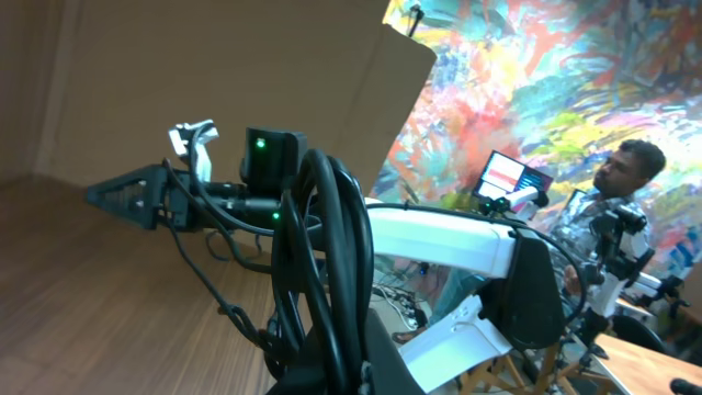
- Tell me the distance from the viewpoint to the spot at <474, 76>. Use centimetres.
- Looks like 246.1 cm.
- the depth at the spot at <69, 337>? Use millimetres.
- About 540 mm from the camera.
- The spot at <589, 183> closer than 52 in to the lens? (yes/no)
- no
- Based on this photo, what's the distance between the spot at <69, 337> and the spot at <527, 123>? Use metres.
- Roughly 2.793 m.
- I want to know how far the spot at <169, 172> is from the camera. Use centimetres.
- The spot at <169, 172> sits about 37.1 cm away.
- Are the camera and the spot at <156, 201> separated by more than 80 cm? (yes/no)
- no
